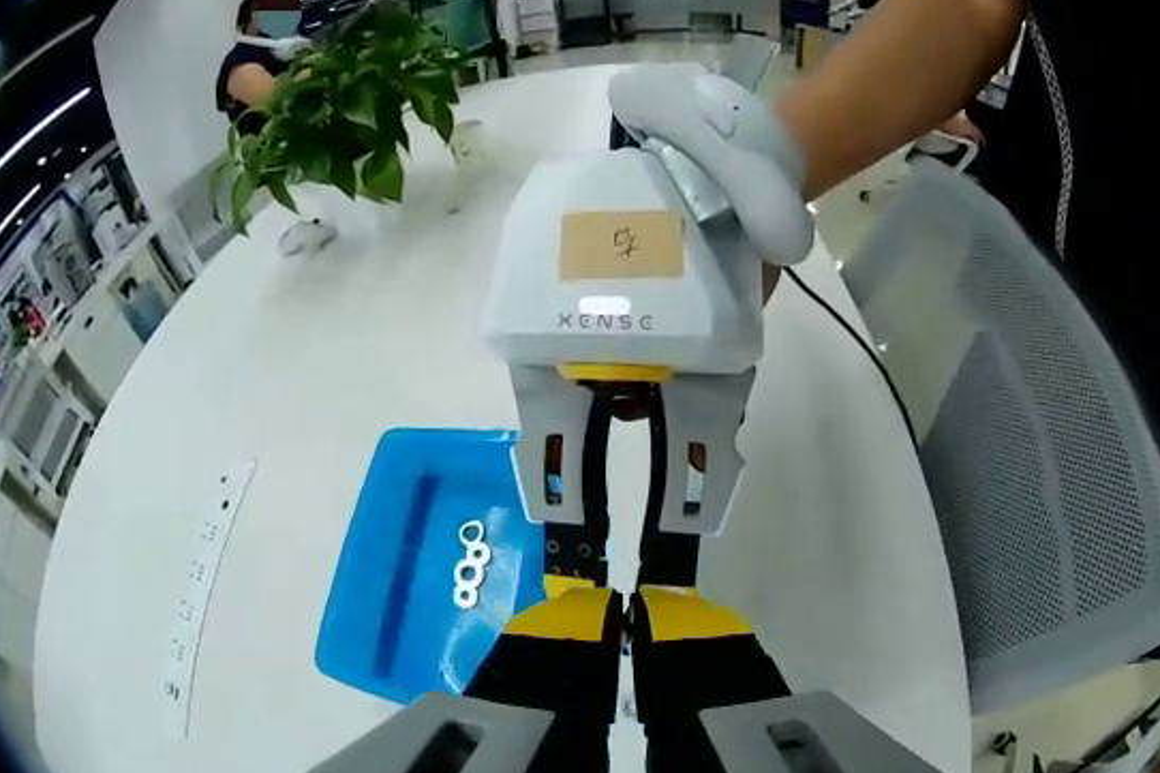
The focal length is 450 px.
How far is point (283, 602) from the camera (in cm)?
23.6
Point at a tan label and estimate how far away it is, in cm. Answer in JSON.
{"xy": [606, 245], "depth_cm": 9.1}
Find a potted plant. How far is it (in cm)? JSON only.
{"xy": [345, 93], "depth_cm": 36.5}
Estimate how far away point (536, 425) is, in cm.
16.3
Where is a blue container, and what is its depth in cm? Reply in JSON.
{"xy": [403, 639], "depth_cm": 22.5}
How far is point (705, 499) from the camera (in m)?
0.159
